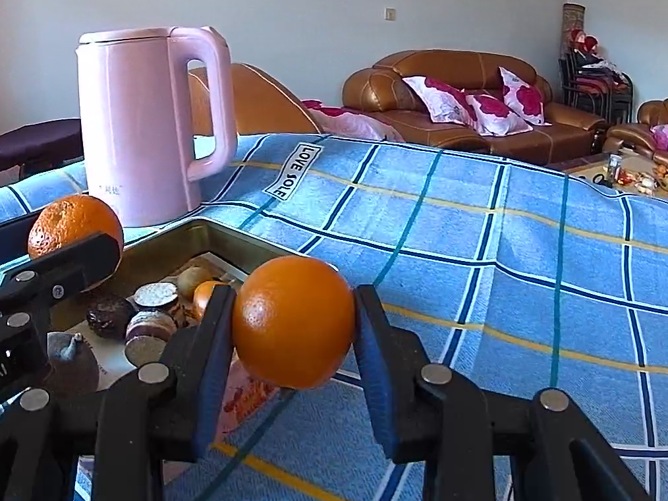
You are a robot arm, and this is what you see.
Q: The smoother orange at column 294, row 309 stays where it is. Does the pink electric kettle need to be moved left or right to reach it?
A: right
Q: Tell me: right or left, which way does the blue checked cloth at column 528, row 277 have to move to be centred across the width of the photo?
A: left
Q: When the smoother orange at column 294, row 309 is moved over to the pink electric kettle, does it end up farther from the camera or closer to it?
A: farther
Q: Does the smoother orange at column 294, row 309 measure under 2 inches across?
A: yes
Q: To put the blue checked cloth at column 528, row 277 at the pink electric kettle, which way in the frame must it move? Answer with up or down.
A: up
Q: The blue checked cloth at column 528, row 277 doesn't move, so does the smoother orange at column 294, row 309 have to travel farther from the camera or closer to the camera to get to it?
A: farther
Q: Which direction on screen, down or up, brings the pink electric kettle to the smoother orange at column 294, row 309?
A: down
